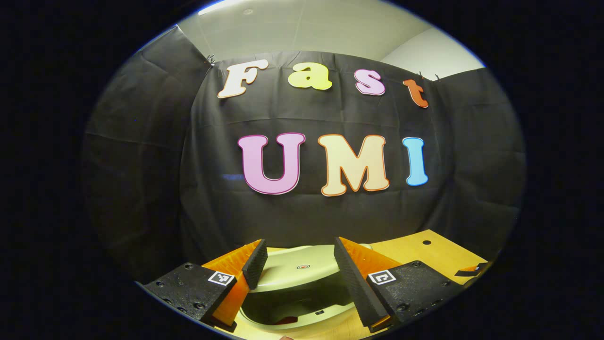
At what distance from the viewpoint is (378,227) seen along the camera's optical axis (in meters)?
0.658

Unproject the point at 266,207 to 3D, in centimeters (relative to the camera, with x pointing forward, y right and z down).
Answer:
(65.4, -15.5, 17.3)

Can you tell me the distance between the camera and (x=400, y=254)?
0.509 m

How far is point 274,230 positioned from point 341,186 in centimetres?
38.3

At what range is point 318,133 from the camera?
2.066 ft

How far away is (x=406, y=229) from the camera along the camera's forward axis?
659mm

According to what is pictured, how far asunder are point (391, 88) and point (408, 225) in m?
0.908

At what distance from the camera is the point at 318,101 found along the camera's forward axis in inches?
24.66

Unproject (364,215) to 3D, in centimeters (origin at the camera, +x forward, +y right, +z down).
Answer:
(65.1, 30.1, 22.3)

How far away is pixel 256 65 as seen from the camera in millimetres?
621

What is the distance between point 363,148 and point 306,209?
1.317 feet

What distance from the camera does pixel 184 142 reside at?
2.083ft

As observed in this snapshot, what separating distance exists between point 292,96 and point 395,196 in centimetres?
74.3

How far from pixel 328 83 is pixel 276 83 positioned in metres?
0.259

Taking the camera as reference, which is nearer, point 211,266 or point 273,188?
point 211,266

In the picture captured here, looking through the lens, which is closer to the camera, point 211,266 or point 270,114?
point 211,266

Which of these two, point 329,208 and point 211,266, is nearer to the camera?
point 211,266

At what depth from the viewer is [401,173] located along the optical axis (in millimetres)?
637

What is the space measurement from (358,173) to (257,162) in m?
0.445

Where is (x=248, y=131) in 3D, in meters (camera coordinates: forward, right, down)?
(0.630, -0.234, -0.219)

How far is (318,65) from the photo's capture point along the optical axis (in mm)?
623
